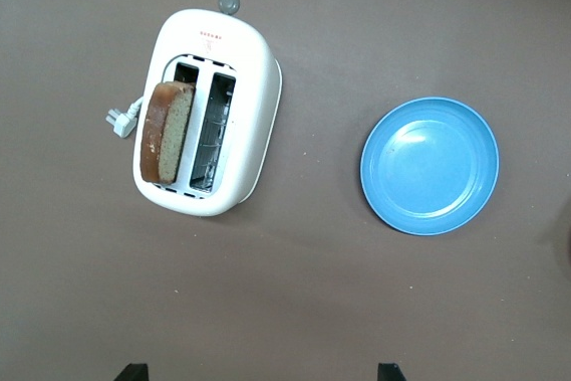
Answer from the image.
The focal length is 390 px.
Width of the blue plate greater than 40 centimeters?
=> no
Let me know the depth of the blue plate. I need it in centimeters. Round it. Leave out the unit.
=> 57
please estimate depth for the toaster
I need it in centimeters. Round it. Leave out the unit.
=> 42
